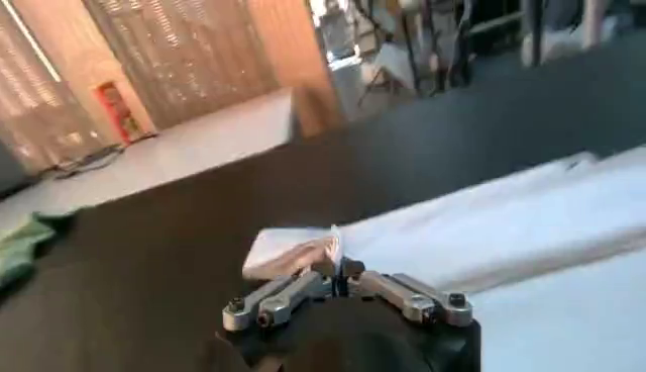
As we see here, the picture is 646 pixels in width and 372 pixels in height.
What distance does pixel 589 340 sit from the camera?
0.191 m

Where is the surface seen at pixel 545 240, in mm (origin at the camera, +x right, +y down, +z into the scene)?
(174, 41, 256)

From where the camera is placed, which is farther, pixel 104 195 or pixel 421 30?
pixel 421 30

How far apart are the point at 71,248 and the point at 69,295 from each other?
0.158m

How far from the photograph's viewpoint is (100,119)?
4.759 ft

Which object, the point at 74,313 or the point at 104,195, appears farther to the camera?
the point at 104,195

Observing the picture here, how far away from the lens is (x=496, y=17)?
143.08 inches

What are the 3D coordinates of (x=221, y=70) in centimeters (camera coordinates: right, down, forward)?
(-38.8, -45.4, 130.2)

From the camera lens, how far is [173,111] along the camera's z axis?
1.327 meters

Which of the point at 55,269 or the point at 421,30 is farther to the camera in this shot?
the point at 421,30

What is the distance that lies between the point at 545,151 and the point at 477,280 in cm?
19.8

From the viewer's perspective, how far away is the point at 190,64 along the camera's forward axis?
1.270 metres

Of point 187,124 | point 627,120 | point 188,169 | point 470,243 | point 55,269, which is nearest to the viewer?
point 470,243

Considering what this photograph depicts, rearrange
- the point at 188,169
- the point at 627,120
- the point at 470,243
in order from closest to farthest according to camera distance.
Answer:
the point at 470,243
the point at 627,120
the point at 188,169

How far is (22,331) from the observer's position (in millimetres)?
380

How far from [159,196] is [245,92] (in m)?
0.842

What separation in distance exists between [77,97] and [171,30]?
0.547m

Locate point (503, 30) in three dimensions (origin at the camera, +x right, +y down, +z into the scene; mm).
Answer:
(2021, -1718, 3657)

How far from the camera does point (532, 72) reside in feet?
1.807

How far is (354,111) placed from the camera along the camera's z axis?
3.372m

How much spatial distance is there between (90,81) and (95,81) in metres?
0.032

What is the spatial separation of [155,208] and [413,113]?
1.528 ft

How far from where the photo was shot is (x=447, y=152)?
1.383ft
